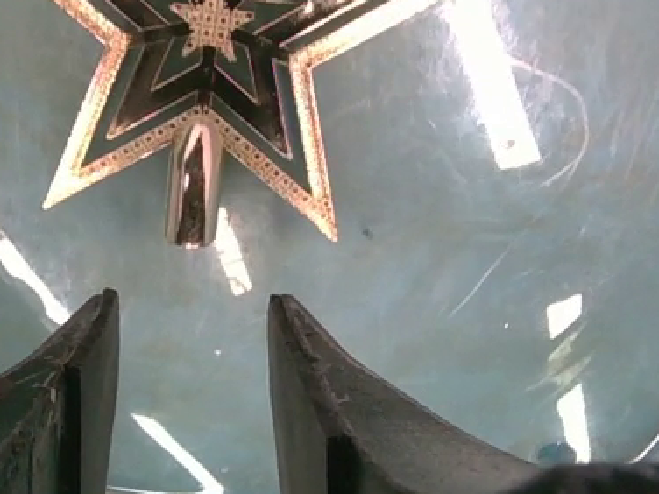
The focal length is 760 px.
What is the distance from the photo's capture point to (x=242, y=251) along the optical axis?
16.7cm

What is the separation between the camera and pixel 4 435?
76mm

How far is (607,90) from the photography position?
0.154 m

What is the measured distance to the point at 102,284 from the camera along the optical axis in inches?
6.65

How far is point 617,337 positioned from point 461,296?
3.9 cm

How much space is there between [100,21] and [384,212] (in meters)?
0.071

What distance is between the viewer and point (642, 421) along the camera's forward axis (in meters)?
0.201

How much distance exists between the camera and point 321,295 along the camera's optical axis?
17.5cm

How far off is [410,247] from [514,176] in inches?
1.03

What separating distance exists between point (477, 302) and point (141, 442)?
0.302ft

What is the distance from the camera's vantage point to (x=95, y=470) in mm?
108

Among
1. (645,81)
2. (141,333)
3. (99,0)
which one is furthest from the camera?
(141,333)

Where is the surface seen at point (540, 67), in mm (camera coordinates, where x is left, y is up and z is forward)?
(-40, 34, 150)

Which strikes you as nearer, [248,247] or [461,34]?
[461,34]

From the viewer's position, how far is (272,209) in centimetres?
16.2

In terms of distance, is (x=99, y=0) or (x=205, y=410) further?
(x=205, y=410)

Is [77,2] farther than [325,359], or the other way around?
[77,2]

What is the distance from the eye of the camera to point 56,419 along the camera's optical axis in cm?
8.4

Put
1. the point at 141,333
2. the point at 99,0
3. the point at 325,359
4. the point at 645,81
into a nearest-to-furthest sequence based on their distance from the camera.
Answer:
the point at 325,359
the point at 99,0
the point at 645,81
the point at 141,333

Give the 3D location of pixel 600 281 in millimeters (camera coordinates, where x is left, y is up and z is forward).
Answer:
(-58, -7, 178)

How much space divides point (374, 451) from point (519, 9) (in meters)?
0.097

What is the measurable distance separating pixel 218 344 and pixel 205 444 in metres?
0.033

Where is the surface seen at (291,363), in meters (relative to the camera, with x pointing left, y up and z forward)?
(0.006, -0.016, 0.108)
